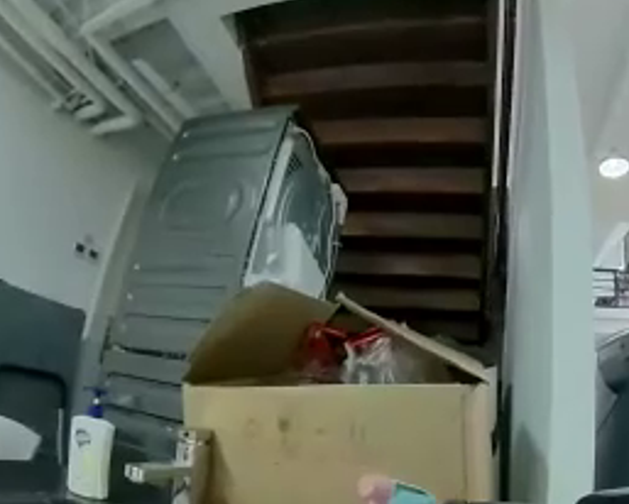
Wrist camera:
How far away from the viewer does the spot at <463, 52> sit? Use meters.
1.58 m.
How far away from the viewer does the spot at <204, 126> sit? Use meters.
1.39 m.
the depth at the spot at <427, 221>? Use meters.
2.07 m.
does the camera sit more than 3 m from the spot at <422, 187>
No.
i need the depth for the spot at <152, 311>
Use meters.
1.13 m.
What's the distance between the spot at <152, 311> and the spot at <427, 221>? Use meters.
1.49 m.
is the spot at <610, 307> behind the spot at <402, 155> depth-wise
Yes.
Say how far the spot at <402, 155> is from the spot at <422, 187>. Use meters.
0.20 m.
